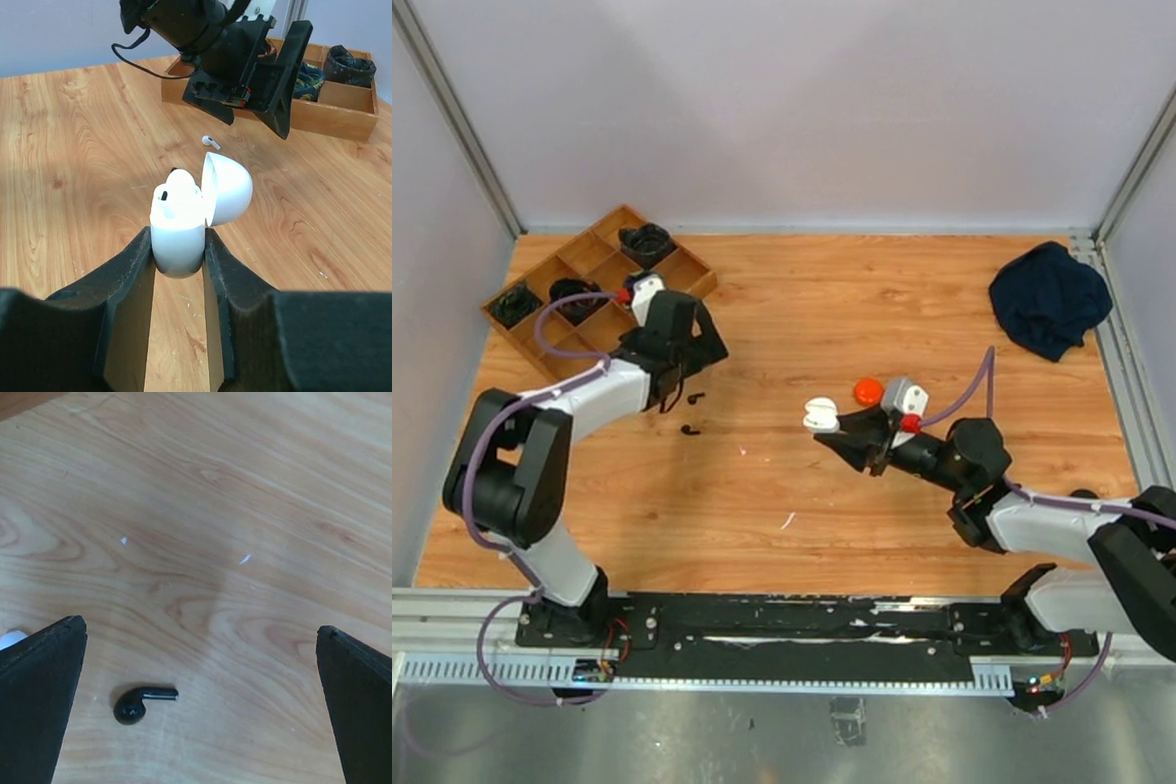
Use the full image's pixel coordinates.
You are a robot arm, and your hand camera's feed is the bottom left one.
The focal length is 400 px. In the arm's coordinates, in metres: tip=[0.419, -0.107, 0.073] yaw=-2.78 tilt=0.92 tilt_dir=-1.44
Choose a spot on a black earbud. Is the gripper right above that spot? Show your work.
Black earbud: pixel (140, 705)
Where the gripper would land: (166, 619)
Offset right in the image ≈ -0.013 m
Offset up in the image ≈ -0.041 m
Image right, in the arm's axes = (cos(yaw), sin(yaw)) = (cos(-2.78), sin(-2.78)) = (-0.935, -0.354)
Image up, in the arm's axes = (-sin(yaw), cos(yaw)) = (0.354, -0.935)
Move = offset right × image right + offset up × image up = -0.013 × (-0.935, -0.354) + (-0.041) × (0.354, -0.935) = (-0.002, 0.043) m
New position = tip + move = (0.419, -0.107) + (-0.002, 0.043) = (0.417, -0.064) m
Distance to move = √((-0.002)² + 0.043²) = 0.043 m
Lined up (within 0.02 m)? 0.043 ≥ 0.02, so no
